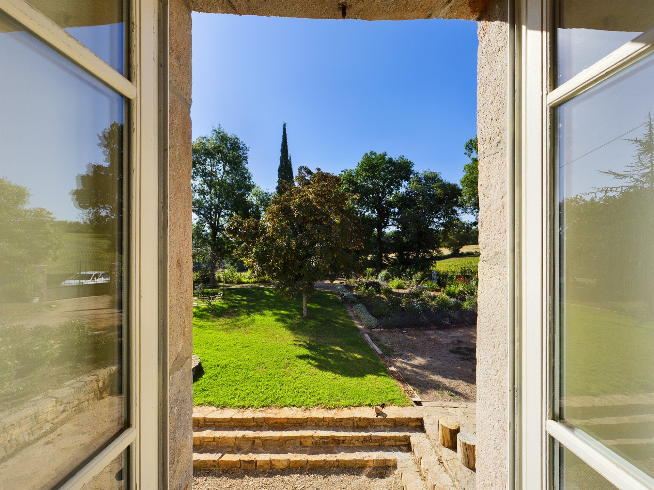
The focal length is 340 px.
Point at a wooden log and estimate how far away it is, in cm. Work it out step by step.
Pixel: (467, 449)
Edges: (464, 432), (471, 469)
Span in pixels = sqrt((471 - 464)^2 + (469 - 432)^2) = 38 px
Actual span: about 52.8 cm
Distance = focal length * actual span / span in pixels = 340 * 52.8 / 38 = 472.4 cm
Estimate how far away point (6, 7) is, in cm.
208.1
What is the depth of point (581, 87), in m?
2.360
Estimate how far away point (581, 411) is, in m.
2.363
